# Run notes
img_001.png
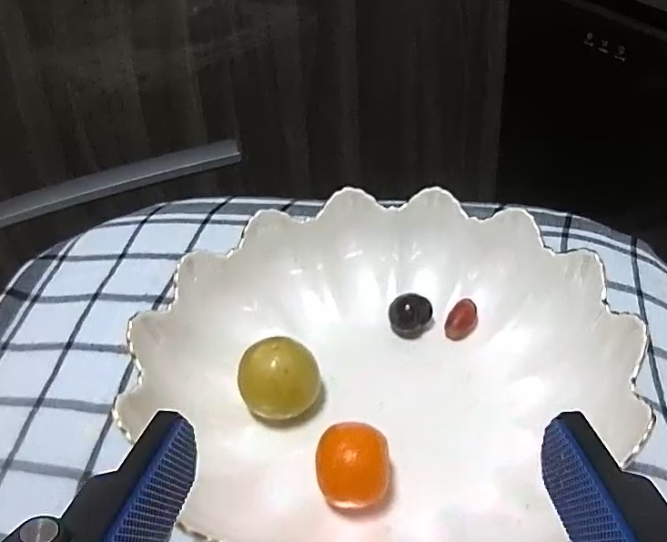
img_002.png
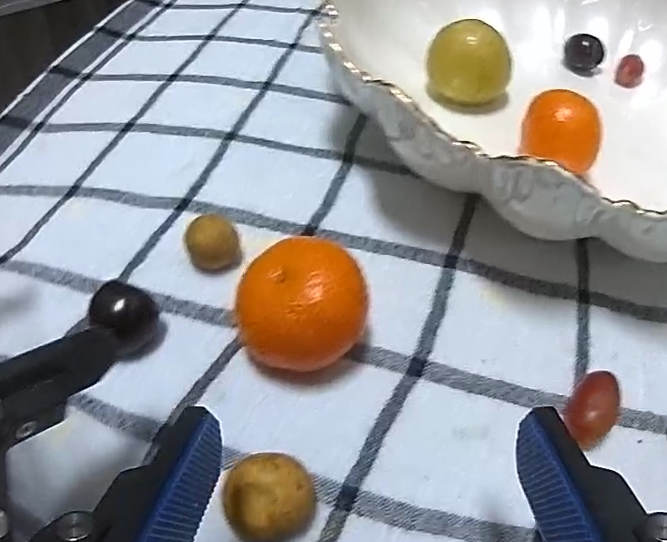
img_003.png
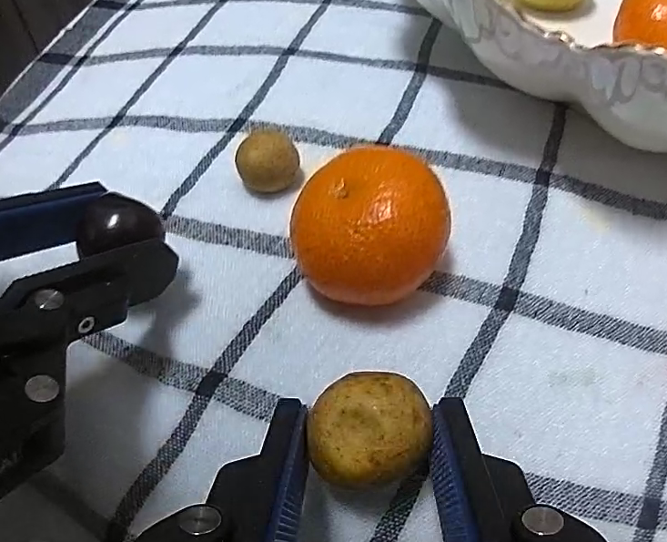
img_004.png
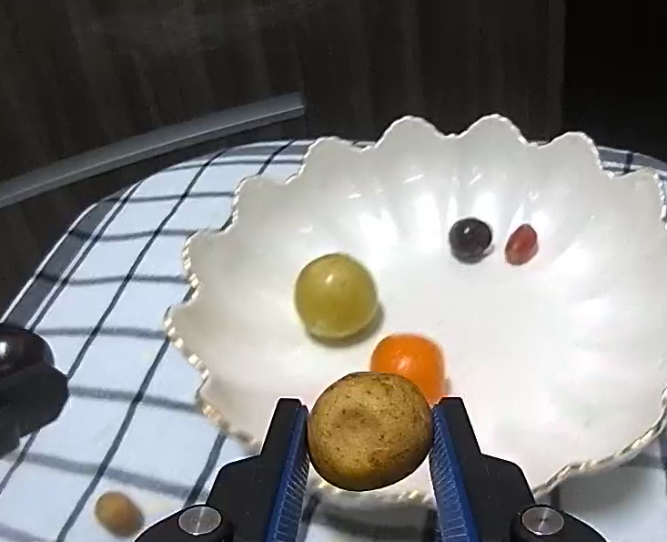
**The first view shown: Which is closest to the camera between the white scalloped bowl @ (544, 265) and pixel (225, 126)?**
The white scalloped bowl @ (544, 265).

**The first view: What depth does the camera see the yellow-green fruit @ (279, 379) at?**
30.7 centimetres.

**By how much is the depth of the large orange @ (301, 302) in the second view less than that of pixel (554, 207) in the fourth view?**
17.5 centimetres.

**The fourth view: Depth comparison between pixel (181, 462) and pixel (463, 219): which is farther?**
Pixel (463, 219).

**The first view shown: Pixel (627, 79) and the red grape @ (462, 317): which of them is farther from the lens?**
Pixel (627, 79).

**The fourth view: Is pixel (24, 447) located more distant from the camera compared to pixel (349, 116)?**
No.

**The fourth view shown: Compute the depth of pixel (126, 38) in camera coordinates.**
64.8 centimetres.

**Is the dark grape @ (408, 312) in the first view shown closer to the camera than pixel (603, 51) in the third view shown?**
No.

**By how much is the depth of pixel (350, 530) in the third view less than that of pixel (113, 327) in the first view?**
27.3 centimetres.

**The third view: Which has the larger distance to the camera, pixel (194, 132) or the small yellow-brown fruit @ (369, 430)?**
Pixel (194, 132).

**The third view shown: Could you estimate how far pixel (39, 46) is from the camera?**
71.5 centimetres.

